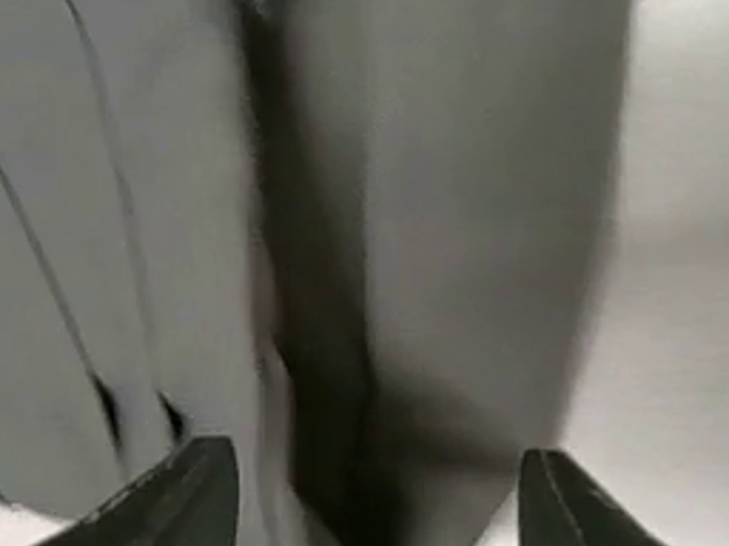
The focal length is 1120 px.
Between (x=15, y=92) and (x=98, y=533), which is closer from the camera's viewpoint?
(x=98, y=533)

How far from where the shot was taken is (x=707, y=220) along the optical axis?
205 millimetres

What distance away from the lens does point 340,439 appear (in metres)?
0.24

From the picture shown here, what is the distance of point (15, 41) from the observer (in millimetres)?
232

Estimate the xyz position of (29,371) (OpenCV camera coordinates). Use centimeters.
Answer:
(-8.1, 2.4, 27.2)

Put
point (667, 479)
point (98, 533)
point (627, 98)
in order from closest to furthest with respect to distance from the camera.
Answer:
point (98, 533)
point (627, 98)
point (667, 479)

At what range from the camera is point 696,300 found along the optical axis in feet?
0.70

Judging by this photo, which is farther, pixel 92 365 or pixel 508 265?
pixel 92 365

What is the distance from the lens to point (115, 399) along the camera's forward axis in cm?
26.6

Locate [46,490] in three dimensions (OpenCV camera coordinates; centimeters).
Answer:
(-8.4, 5.8, 29.6)

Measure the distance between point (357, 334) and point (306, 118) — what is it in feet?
0.15

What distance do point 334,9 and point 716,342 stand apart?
97 mm

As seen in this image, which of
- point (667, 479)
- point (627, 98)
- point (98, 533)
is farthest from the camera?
point (667, 479)

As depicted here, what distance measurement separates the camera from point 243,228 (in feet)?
0.72

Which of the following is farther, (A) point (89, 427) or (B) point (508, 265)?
(A) point (89, 427)

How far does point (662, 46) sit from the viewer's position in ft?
0.63

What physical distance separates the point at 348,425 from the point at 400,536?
1.07 inches

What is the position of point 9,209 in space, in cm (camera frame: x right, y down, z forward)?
(-7.8, -1.4, 25.1)

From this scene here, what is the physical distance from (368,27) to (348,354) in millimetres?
69

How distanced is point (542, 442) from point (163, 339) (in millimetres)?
85

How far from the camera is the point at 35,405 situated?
0.909 ft

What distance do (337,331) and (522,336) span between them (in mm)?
38

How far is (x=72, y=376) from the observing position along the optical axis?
268 mm
